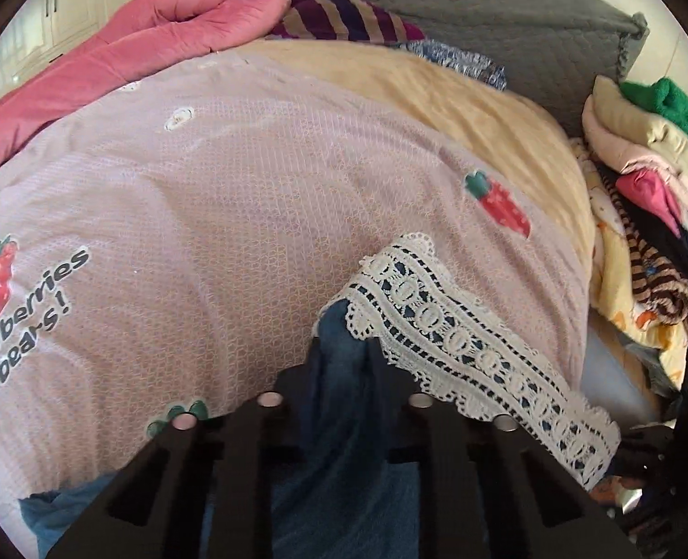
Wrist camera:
From where this photo was taken, how far away is the point at [560, 419] (m)? Tell me briefly.
The point at [560, 419] appears at a camera distance of 0.096 metres.
How far off is the point at [157, 348] from whoever took this picture (m)? Tell me briefly.
The distance between the lens and the point at [157, 348] is 0.118 metres.
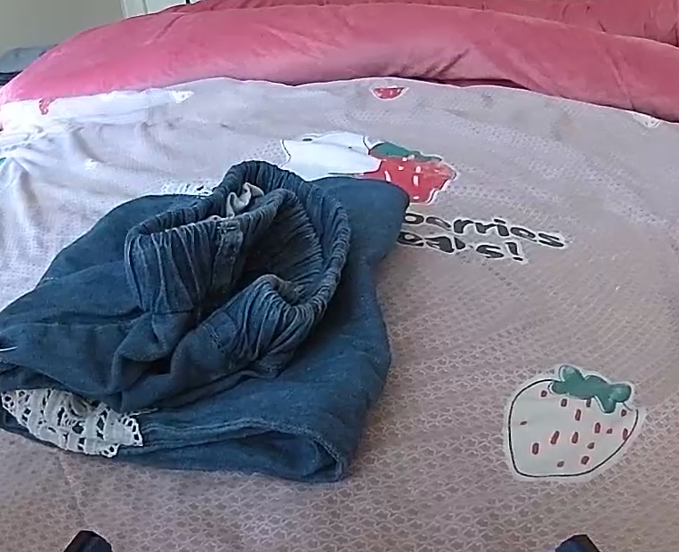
From where this photo was taken, how far away is the point at [140, 148] (m)? Tell me briefly.
The point at [140, 148] appears at a camera distance of 0.571 metres.
How far off is the point at [503, 189] from whoever took this picture (m)? Tell me briefly.
The distance between the lens and the point at [503, 189] is 0.400 metres.
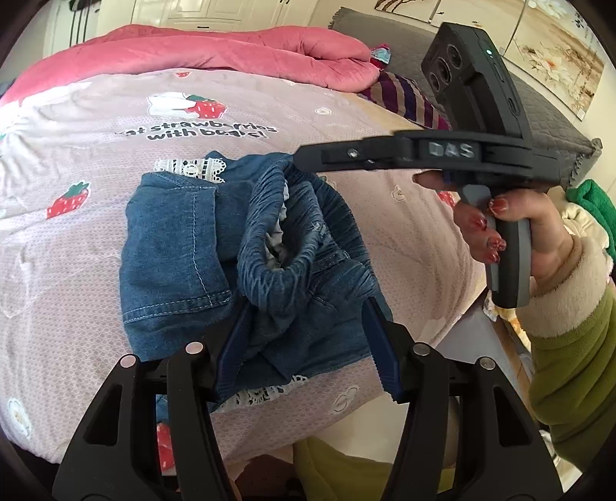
From where this photo was taken, how far away is the point at [246, 162] (m)? Tell me briefly.
The point at [246, 162] appears at a camera distance of 0.210 metres.
How far off is the point at [428, 92] from whoever took this picture (m)? Tell me briefly.
The distance between the lens and the point at [428, 92] is 1.009 metres.
